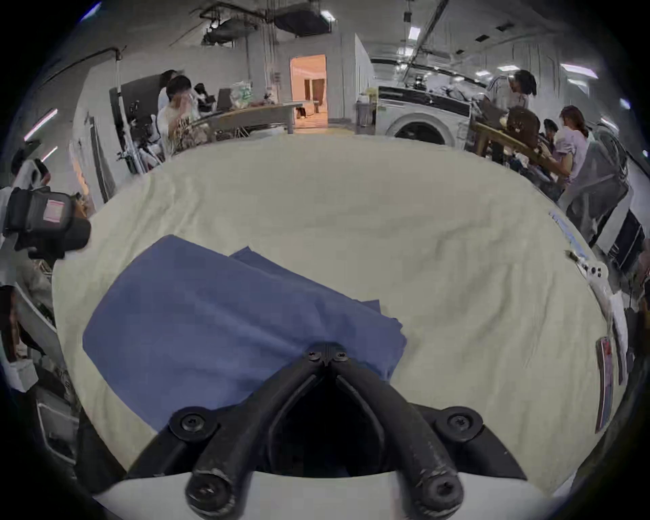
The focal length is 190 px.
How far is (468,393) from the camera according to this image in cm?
9.2

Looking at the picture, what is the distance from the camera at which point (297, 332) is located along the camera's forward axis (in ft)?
0.405

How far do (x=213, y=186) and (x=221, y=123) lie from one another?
1.038m

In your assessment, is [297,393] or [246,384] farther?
[246,384]

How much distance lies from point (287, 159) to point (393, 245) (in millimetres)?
379

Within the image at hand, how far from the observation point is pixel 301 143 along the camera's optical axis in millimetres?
610

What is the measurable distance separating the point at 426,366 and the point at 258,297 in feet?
0.455

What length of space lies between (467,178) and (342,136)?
0.533m

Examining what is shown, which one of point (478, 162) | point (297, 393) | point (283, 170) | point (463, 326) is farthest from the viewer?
point (478, 162)

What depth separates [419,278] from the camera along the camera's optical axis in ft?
0.539

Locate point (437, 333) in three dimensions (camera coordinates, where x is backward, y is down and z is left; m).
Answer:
(-0.128, 0.058, -0.088)

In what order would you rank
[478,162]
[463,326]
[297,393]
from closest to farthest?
[297,393] → [463,326] → [478,162]

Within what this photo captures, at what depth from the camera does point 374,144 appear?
0.580 meters

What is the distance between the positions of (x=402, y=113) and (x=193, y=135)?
170.9cm

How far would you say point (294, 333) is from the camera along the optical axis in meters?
0.124

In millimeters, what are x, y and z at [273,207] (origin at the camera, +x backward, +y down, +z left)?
(-261, -75, 73)

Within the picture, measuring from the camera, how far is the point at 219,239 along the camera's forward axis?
0.216 meters

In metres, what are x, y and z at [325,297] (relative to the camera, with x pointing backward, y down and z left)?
(-0.143, 0.028, 0.000)

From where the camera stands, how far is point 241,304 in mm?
143

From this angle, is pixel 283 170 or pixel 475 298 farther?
pixel 283 170

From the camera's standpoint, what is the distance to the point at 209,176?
403 millimetres

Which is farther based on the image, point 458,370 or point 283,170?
point 283,170

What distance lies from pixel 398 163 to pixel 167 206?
1.763 ft
